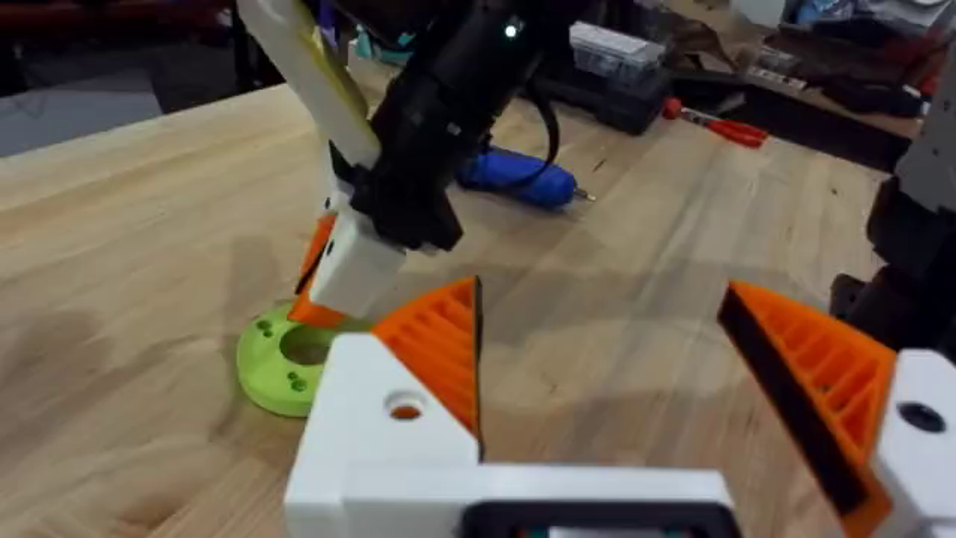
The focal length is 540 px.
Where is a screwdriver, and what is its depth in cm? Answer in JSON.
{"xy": [499, 169], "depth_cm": 56.0}
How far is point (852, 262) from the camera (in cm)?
58.2
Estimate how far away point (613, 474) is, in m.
0.109
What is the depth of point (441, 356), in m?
0.164
